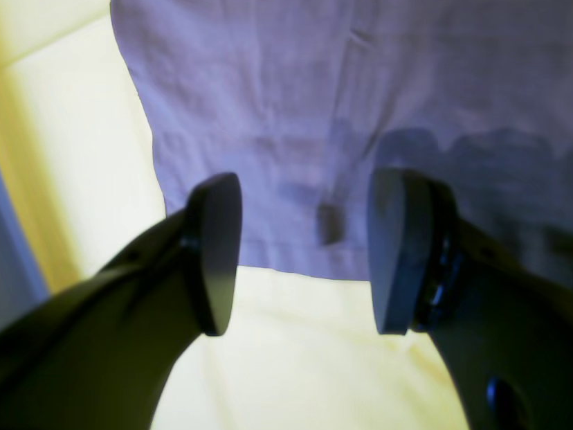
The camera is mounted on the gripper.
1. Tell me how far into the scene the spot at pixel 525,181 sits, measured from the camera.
5.9 inches
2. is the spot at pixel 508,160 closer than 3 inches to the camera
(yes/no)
no
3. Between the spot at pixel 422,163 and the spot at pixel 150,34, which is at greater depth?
the spot at pixel 150,34
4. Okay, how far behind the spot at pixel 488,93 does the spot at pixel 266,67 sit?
2.4 inches
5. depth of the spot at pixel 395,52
6.4 inches
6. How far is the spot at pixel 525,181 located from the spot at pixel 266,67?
5.6 inches
